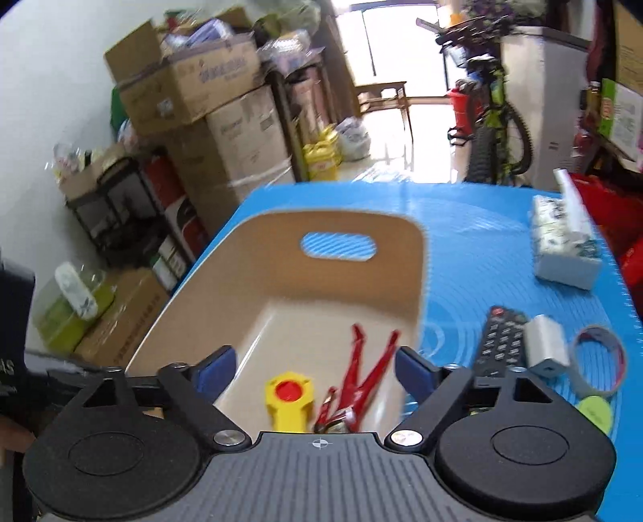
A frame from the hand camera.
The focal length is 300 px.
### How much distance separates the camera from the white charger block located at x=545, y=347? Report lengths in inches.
8.5 inches

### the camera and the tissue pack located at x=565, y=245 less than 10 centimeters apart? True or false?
false

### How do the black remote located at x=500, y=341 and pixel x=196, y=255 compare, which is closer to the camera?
the black remote located at x=500, y=341

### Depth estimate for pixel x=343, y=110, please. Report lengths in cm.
181.6 centimeters

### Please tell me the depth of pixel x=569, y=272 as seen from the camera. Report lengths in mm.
278 millimeters

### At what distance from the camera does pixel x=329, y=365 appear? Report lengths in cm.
30.6 centimeters

